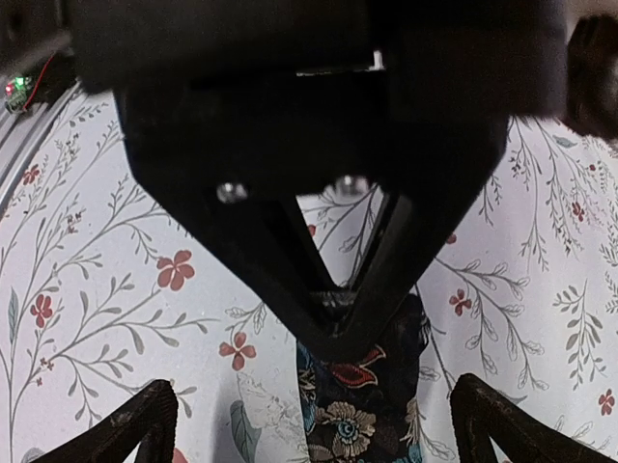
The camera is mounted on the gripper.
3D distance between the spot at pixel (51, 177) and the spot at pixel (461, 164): 0.212 metres
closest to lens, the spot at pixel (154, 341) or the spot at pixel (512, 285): the spot at pixel (154, 341)
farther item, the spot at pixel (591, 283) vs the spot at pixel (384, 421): the spot at pixel (591, 283)
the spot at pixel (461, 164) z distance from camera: 0.045 metres
